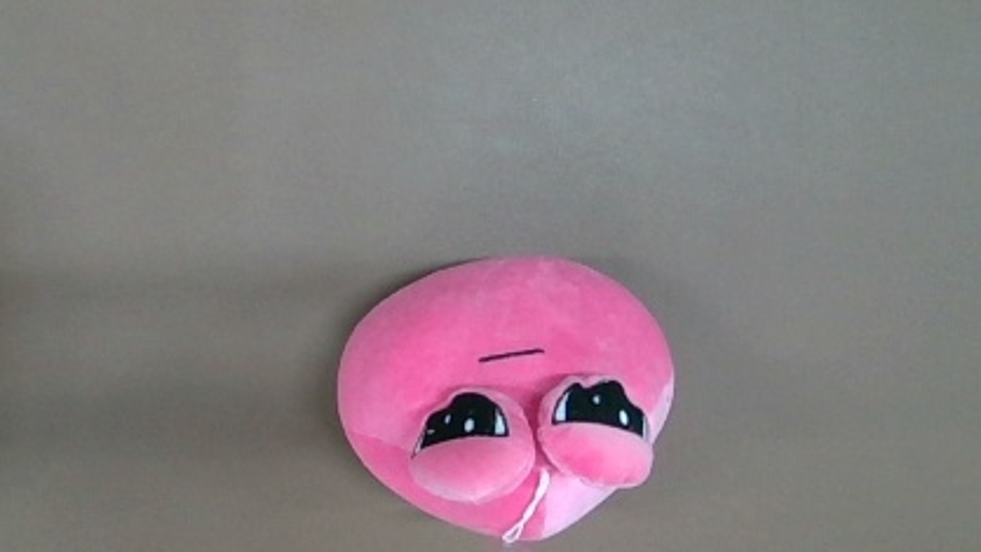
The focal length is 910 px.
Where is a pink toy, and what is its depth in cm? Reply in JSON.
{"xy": [508, 384], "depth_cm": 46.0}
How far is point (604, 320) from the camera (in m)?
0.49
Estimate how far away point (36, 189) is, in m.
0.60
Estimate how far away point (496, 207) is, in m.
0.59
